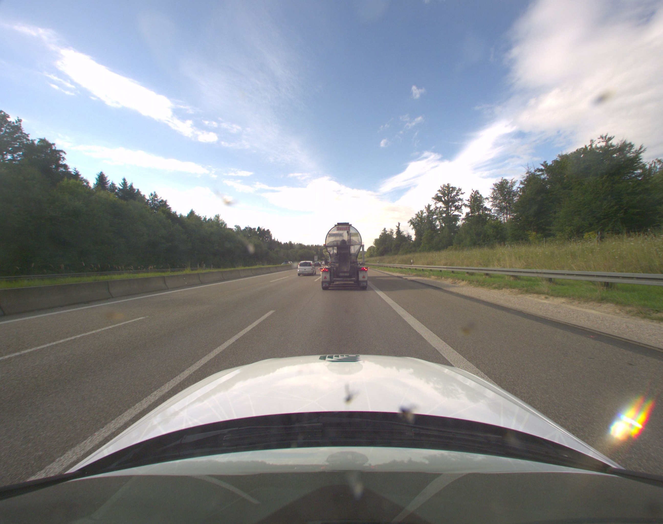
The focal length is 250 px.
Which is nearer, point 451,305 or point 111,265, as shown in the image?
point 451,305

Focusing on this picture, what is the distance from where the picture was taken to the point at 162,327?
594 centimetres

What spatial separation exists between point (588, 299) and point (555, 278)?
15.8ft

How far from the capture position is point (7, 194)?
24245 millimetres

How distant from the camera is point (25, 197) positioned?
88.8 feet

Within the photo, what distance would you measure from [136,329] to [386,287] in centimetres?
1111

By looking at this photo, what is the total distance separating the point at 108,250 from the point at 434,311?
42.4 metres

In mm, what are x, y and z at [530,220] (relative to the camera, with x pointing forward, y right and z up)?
(44890, 35216, 7137)

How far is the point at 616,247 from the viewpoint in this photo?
37.6ft

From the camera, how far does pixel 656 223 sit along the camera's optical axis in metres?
29.2

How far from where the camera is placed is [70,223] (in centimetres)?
2877

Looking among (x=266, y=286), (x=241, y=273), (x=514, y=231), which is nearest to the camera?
(x=266, y=286)

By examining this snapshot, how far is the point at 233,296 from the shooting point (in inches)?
437

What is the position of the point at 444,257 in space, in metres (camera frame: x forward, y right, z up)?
(27.11, 11.88, 0.36)

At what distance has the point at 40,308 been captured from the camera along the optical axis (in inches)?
337

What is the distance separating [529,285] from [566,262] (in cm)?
458

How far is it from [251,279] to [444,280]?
16420mm

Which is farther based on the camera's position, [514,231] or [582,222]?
[514,231]

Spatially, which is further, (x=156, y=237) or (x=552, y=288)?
(x=156, y=237)

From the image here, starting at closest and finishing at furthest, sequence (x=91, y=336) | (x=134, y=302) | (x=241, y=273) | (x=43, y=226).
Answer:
(x=91, y=336)
(x=134, y=302)
(x=241, y=273)
(x=43, y=226)

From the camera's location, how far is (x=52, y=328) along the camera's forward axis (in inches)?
241

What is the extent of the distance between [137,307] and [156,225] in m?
42.4

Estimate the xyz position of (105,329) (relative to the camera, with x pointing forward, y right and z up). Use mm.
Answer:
(5830, -5433, -1605)
